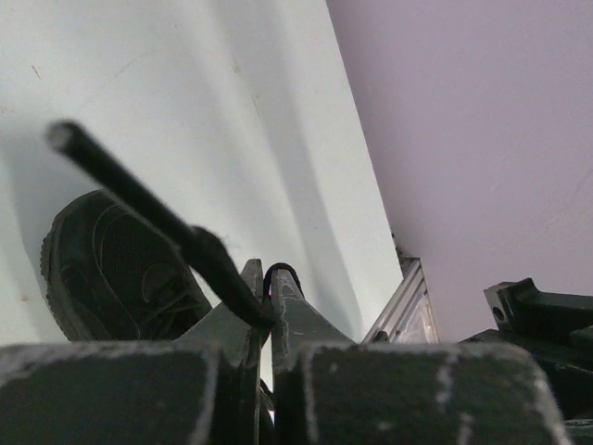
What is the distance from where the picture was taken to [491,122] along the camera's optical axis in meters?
0.647

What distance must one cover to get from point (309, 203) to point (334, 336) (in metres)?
0.469

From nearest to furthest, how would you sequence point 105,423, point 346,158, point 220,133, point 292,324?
point 105,423 → point 292,324 → point 220,133 → point 346,158

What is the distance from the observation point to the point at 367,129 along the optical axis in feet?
2.487

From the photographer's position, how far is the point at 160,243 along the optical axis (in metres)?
0.287

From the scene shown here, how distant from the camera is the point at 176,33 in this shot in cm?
39.0

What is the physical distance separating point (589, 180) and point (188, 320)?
62.8 centimetres

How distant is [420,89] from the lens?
0.680 meters

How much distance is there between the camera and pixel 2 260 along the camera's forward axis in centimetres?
25.9

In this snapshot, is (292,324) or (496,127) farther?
(496,127)

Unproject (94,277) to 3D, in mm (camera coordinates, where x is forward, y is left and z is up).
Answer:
(256, 134, -36)

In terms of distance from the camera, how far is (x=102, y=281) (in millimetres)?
256

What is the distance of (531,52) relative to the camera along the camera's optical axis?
580 mm

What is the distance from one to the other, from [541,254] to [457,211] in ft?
0.498

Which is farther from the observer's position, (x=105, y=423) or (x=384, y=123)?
(x=384, y=123)

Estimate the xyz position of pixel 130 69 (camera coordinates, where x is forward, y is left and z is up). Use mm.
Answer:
(347, 149, 137)

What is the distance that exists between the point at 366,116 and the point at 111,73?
0.510 m
